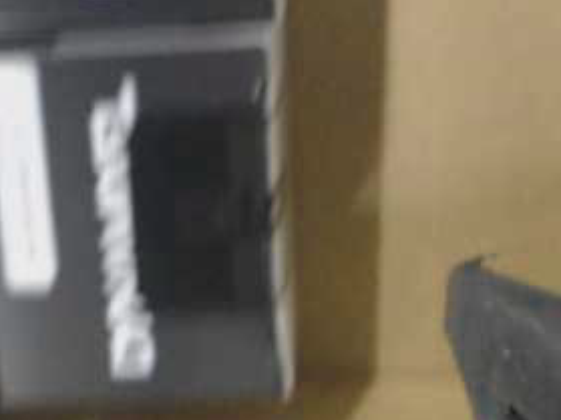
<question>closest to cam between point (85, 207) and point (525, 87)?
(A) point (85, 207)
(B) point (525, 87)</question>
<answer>A</answer>
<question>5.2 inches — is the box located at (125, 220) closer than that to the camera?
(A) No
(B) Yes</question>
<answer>A</answer>
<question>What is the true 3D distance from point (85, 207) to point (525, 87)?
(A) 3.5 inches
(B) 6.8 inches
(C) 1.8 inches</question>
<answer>A</answer>
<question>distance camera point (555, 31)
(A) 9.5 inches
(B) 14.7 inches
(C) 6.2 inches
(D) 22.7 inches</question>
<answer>A</answer>
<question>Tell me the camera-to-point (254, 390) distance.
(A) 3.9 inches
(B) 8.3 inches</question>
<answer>B</answer>
